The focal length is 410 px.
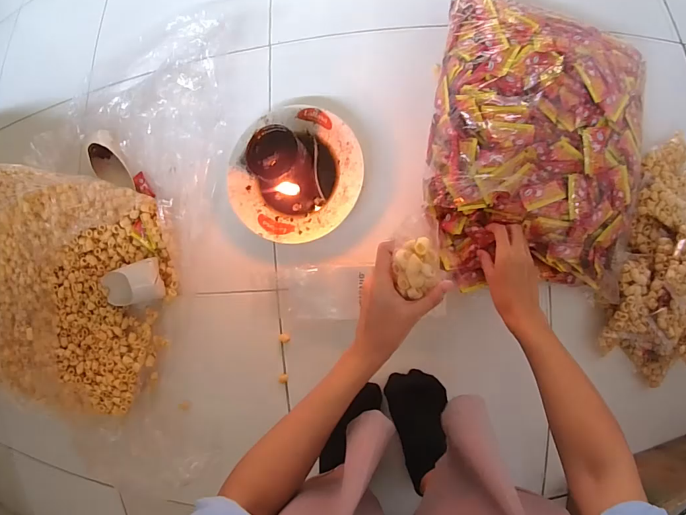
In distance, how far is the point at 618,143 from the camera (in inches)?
16.99

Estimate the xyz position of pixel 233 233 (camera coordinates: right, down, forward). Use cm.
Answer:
(-16.3, -3.4, 58.6)

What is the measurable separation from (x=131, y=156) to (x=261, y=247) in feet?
0.850

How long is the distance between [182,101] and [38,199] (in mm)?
291

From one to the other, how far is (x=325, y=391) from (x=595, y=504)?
0.871 ft

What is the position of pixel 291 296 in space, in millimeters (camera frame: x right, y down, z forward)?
(-73, 56, 575)

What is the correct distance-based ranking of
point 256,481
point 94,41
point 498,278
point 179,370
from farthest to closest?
1. point 94,41
2. point 179,370
3. point 498,278
4. point 256,481

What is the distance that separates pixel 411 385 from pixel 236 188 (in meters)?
0.378

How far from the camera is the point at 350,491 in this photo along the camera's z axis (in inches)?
10.71

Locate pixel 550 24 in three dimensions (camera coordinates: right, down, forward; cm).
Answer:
(27.9, -31.0, 42.7)

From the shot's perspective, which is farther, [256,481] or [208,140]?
[208,140]

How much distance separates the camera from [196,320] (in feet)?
1.928

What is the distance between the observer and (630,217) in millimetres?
481

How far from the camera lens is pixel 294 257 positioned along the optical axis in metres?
0.569

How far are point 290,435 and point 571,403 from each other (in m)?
0.260

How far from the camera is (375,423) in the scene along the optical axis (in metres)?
0.359

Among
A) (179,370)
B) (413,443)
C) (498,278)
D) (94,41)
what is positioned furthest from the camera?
(94,41)

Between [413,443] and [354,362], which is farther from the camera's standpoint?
[413,443]

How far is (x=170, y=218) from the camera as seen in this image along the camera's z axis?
0.589 m

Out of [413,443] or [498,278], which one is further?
[413,443]

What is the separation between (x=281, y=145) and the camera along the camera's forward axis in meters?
0.510

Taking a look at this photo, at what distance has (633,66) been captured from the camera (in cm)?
41.9

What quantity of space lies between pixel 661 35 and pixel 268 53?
0.780m
